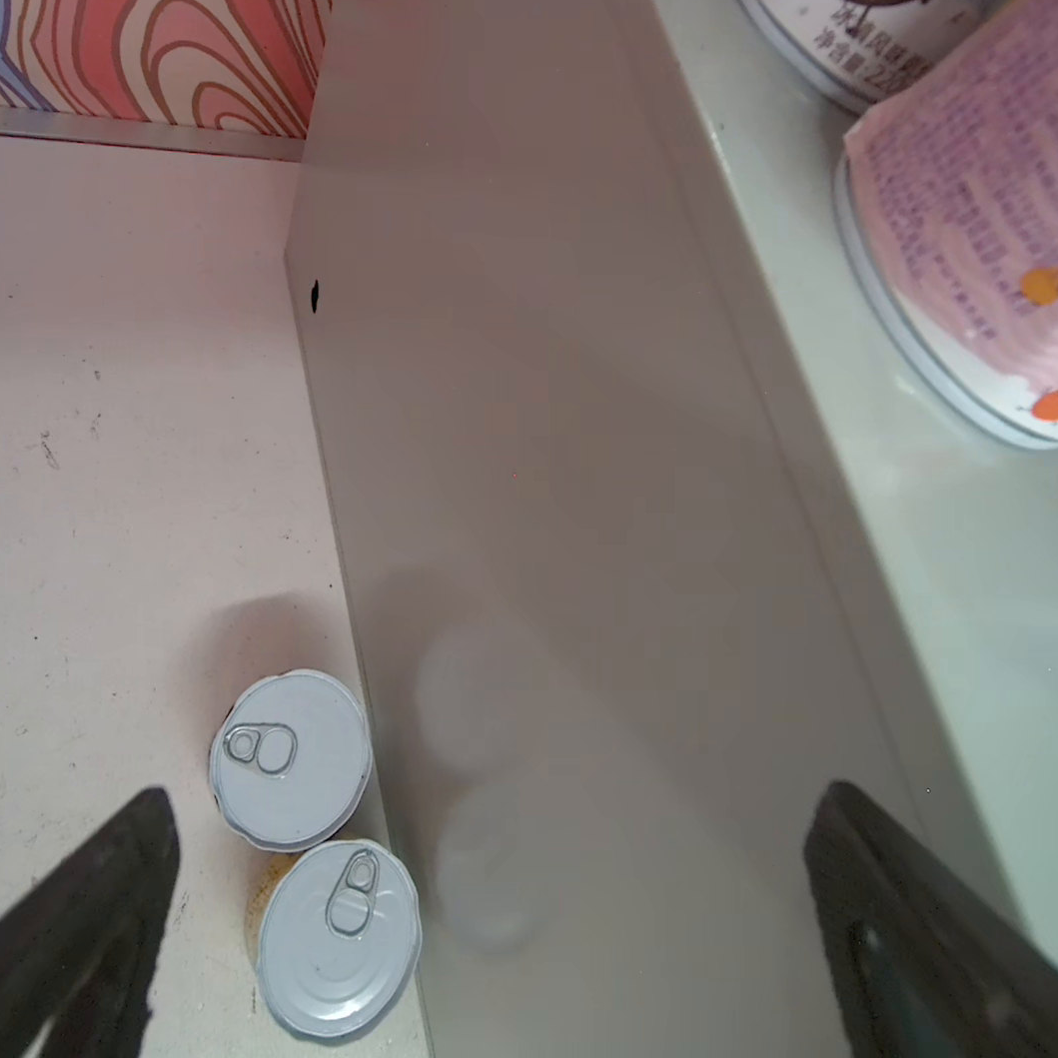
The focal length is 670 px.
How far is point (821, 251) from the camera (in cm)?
12.6
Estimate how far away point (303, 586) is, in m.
0.409
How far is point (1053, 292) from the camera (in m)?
0.103
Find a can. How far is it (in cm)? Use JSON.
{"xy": [295, 739], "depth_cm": 32.2}
